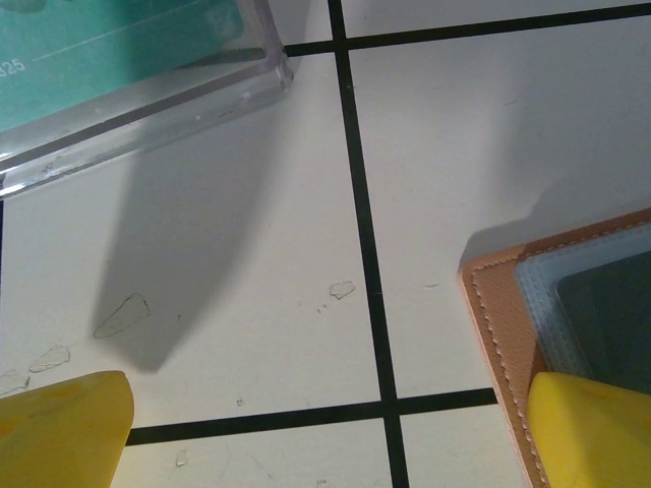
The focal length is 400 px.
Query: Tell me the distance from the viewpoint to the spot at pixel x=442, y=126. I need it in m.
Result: ~0.111 m.
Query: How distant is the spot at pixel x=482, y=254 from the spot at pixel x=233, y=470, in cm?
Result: ~8.2 cm.
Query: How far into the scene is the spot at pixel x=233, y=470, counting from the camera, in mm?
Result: ~96 mm.
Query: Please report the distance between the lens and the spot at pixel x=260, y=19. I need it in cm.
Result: ~11.4 cm.
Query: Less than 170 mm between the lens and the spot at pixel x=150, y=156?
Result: Yes.
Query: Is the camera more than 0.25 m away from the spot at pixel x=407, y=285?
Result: No.
